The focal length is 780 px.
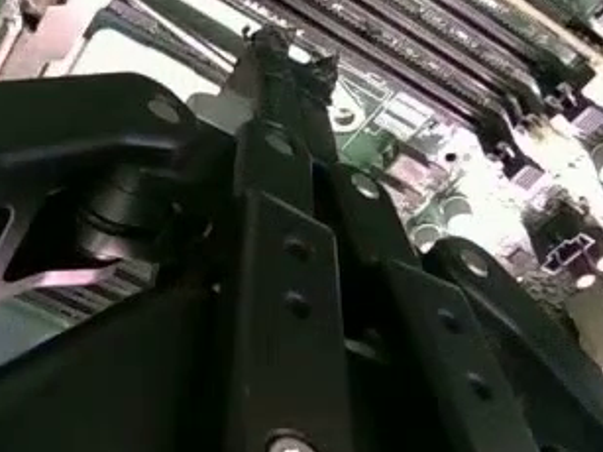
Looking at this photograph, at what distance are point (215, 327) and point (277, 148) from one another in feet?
0.138

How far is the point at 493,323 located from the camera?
0.112 m

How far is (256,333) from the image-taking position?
3.00 inches

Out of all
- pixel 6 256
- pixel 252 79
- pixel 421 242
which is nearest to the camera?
pixel 6 256

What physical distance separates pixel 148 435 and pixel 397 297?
0.123 ft

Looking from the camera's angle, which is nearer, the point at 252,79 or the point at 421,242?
the point at 252,79

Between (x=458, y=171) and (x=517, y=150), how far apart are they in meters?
0.024

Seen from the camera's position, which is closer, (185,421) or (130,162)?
(185,421)

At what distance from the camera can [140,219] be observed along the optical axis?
107 millimetres

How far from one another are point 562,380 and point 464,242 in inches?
1.16

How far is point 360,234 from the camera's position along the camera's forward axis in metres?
0.112

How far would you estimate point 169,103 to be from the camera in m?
0.113

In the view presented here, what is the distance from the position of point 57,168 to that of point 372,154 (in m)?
0.129

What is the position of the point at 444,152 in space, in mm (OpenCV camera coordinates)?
(38, -20, 213)

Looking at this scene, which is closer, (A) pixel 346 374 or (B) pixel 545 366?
(A) pixel 346 374

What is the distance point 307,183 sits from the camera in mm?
112

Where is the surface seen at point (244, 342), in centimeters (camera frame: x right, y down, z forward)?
(-0.5, 1.1, 7.4)

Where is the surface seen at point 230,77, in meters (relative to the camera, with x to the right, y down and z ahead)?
(-0.014, -0.030, 0.156)

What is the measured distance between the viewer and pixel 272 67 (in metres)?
0.147

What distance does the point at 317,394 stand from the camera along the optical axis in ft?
0.242

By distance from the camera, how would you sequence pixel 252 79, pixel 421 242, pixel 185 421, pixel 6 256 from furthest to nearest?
pixel 421 242, pixel 252 79, pixel 6 256, pixel 185 421

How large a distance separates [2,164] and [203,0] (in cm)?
10.4

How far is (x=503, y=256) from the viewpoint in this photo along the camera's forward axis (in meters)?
0.238
